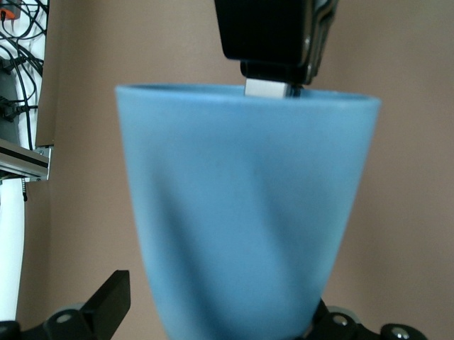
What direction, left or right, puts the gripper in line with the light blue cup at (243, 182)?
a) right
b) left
a
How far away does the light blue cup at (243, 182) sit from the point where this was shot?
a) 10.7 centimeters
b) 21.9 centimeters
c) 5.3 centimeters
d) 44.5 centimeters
a
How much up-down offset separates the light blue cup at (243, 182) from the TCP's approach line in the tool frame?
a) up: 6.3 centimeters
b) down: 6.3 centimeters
a
